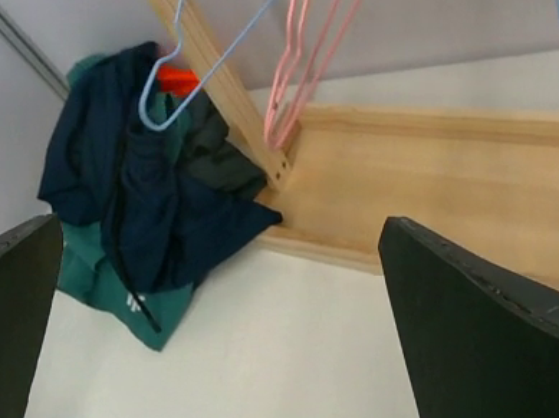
**Question:** How far does point (197,388) lie from the point of view of this shot?
**Answer:** The depth is 75.4cm.

**Question:** Give me the direct distance from point (111,6) to point (158,178).
**Answer:** 34.3cm

**Question:** Less than 100cm between the lens and point (288,342)? Return a boolean.
**Answer:** True

**Question:** Estimate the distance between the camera and point (111,6).
**Answer:** Point (111,6) sits about 88.6cm away.

**Question:** depth from camera for point (418,16)
**Answer:** Around 79.1cm.

**Question:** Point (214,290) is how far from the camera?
**Answer:** Estimated at 83.3cm.

**Question:** Checking: how far is point (486,69) from my camera right now?
**Answer:** About 86.6cm from the camera.

**Question:** What's the z-distance of point (158,178) from the camera?
**Answer:** It's 74.6cm away.

